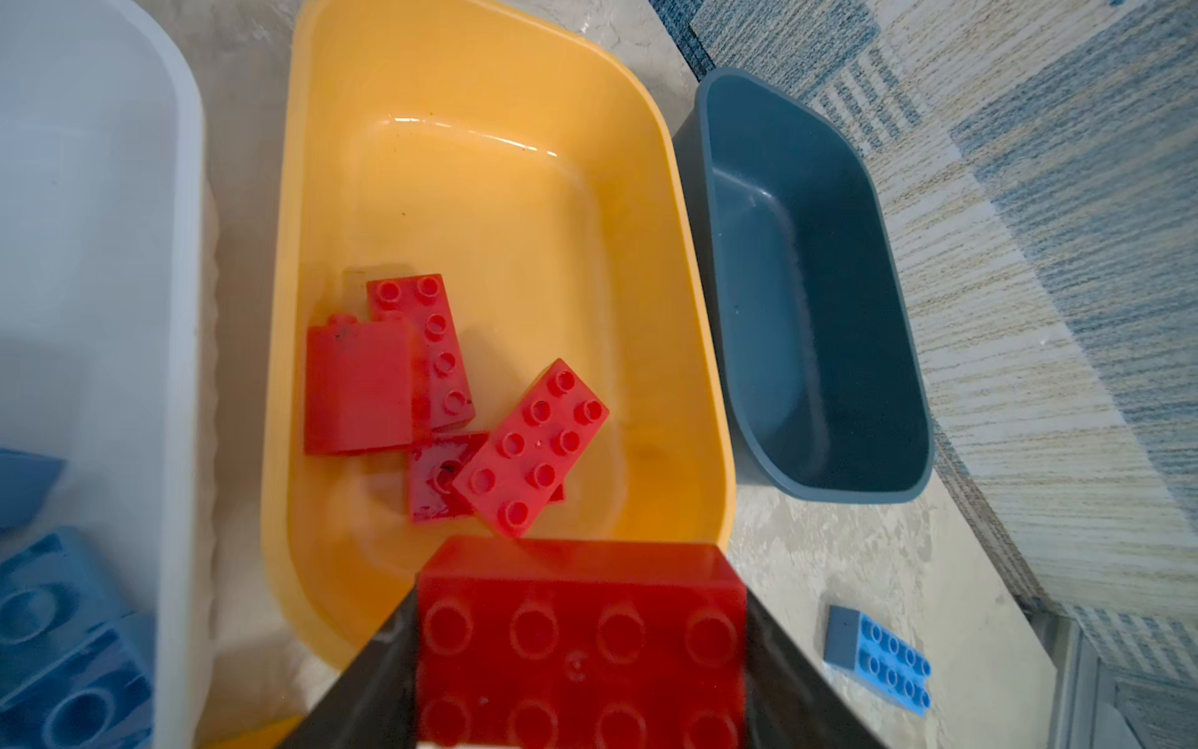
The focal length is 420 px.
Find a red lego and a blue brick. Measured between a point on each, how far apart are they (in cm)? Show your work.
Red lego: pixel (509, 482), depth ≈ 15.3 cm
Blue brick: pixel (863, 648), depth ≈ 24.6 cm
Gap in the image plane ≈ 22.6 cm
Depth gap = 24.6 − 15.3 = 9.3 cm
Straight-line distance = √(gap in the image plane² + depth gap²) = √(22.6² + 9.3²) = 24.4 cm
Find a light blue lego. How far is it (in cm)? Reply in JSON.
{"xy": [85, 703], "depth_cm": 11.4}
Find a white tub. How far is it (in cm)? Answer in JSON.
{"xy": [106, 204], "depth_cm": 15.8}
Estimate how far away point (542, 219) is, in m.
0.245
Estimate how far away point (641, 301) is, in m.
0.224
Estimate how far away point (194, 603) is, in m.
0.099
